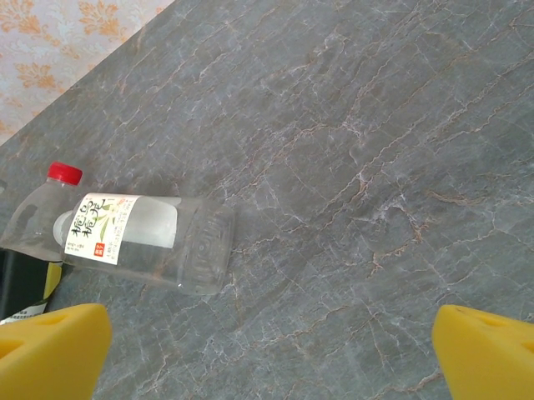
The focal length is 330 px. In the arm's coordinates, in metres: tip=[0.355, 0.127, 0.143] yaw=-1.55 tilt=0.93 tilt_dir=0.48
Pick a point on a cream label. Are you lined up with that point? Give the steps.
Cream label: pixel (98, 227)
Where the gripper would land if it went straight down: (378, 318)
Gap right in the image ≈ -0.210 m
Gap up in the image ≈ 0.071 m
Image right, in the arm's axes = (cos(yaw), sin(yaw)) = (cos(-1.55), sin(-1.55)) = (0.021, -1.000)
Image up, in the arm's axes = (-sin(yaw), cos(yaw)) = (1.000, 0.021)
Move = gap right × image right + gap up × image up = -0.210 × (0.021, -1.000) + 0.071 × (1.000, 0.021) = (0.067, 0.211) m
New position = tip + move = (0.355, 0.127) + (0.067, 0.211) = (0.422, 0.338) m
Distance to move = √(0.067² + 0.211²) = 0.221 m
Lined up (within 0.02 m)? 0.221 ≥ 0.02, so no
